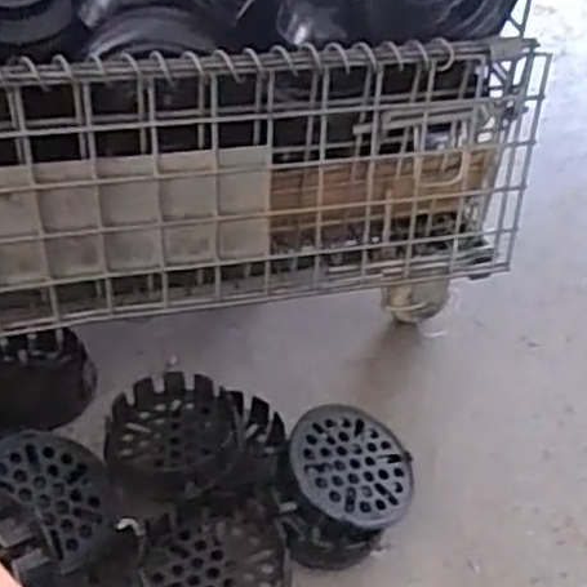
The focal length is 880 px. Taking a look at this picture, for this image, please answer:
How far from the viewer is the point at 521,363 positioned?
1043 mm

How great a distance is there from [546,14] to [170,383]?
43.19 inches

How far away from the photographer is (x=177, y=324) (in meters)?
1.06

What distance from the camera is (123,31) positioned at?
77.1 centimetres

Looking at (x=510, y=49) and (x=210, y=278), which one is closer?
(x=510, y=49)

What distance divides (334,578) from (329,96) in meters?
0.44

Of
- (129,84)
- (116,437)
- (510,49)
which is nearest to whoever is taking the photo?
(129,84)

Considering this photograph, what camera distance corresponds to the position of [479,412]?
98.9 cm

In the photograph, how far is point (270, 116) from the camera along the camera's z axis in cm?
76.0

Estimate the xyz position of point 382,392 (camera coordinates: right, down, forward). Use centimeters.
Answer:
(10.3, 11.5, 100.7)

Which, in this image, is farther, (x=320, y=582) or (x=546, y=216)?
(x=546, y=216)

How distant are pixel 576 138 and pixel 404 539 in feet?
2.66

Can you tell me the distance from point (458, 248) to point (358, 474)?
0.831 feet

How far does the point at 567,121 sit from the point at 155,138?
2.974 ft

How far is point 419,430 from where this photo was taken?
0.97 metres

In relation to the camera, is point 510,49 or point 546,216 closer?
point 510,49

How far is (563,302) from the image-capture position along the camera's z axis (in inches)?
43.77

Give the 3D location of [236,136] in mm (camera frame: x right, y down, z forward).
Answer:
(-47, -135, 768)

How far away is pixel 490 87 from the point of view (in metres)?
0.81

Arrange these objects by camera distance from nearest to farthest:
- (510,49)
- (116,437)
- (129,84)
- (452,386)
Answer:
1. (129,84)
2. (510,49)
3. (116,437)
4. (452,386)

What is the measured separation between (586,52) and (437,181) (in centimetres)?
92.6

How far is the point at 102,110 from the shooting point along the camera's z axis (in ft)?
2.36

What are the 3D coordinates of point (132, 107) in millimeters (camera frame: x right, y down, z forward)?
(-127, -148, 724)
